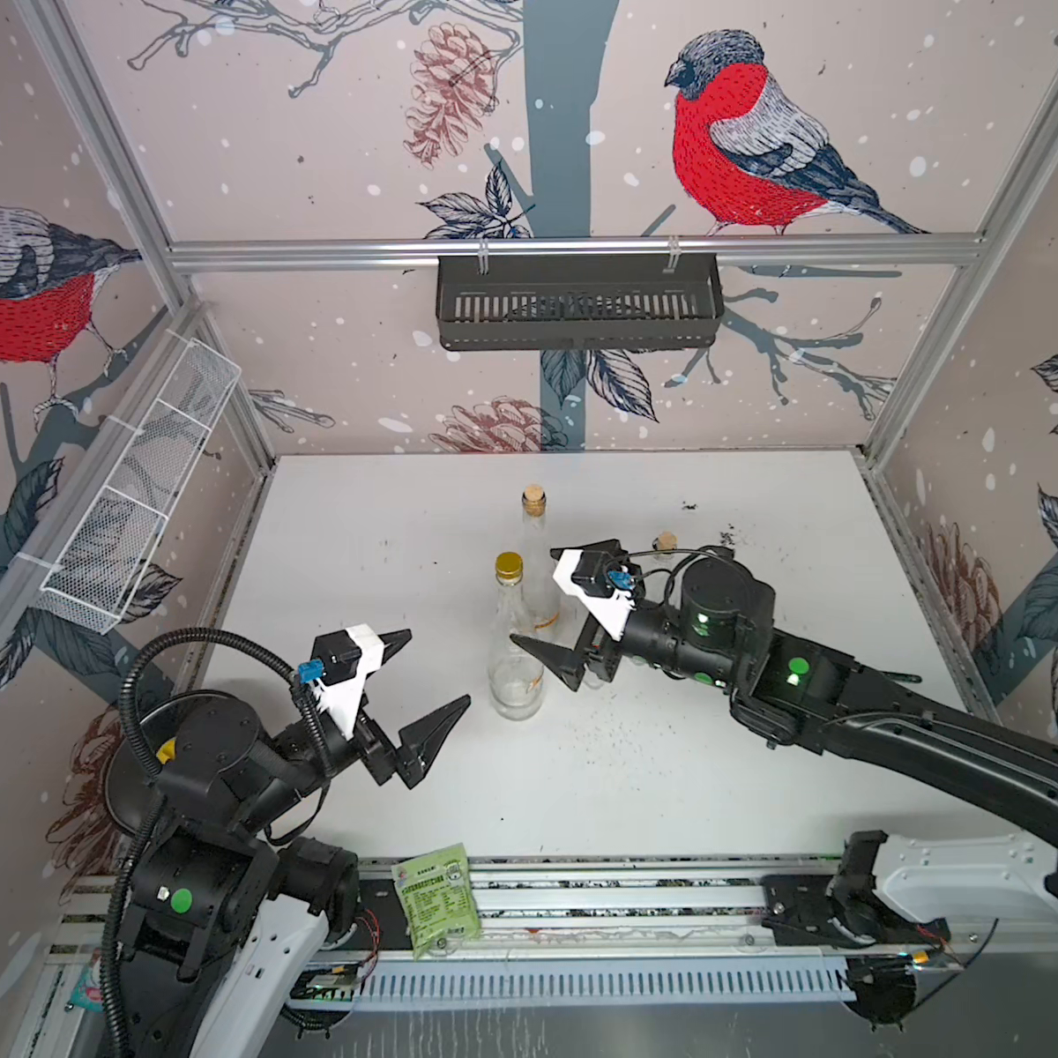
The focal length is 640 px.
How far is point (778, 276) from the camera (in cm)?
100.6
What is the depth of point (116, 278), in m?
0.863
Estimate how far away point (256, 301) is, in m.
1.024
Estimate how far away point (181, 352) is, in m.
0.908
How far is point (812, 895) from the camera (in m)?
0.750
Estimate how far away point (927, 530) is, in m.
1.105
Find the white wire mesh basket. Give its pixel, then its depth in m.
(88, 588), 0.728 m
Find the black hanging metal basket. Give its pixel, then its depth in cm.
(484, 302), 95.2 cm
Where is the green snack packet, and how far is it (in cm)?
(437, 897), 74.8 cm
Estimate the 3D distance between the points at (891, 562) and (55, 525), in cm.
118.3
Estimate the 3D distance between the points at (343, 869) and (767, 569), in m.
0.766
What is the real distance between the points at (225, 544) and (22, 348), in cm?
50.7
